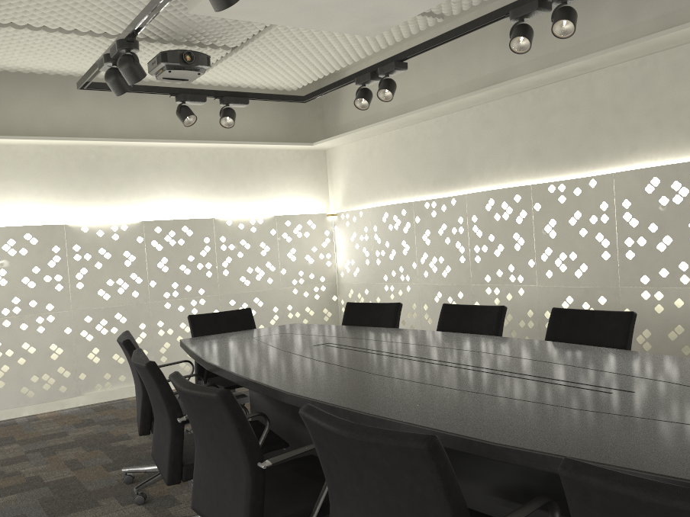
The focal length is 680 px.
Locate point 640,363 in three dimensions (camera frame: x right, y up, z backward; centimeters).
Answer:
(97, -34, -223)

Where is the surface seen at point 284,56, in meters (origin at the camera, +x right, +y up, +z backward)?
(-0.44, 1.46, -4.89)

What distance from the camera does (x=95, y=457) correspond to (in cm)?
383

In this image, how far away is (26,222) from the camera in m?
5.02

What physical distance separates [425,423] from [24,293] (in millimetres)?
4089

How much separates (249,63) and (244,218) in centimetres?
139

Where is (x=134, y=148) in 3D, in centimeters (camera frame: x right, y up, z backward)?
(-171, 89, -548)

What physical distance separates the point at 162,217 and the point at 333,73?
204cm

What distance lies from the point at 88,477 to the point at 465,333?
206 cm

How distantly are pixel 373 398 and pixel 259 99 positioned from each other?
2.79 m

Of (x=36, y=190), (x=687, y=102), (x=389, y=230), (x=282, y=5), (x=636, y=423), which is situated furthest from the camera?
(x=389, y=230)

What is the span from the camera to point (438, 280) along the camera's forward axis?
16.9 ft

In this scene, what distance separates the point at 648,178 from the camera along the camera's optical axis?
367 cm

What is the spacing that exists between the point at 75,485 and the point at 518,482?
8.04 ft

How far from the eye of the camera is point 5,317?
482cm

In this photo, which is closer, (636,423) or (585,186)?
(636,423)

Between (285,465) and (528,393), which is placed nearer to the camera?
(528,393)

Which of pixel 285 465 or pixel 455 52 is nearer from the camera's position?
pixel 285 465

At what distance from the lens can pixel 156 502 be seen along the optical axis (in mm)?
3060

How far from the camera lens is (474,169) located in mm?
4872

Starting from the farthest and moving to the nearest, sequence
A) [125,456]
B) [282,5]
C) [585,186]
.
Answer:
[585,186] → [125,456] → [282,5]

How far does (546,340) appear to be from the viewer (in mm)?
3088

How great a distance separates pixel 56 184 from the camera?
515 centimetres
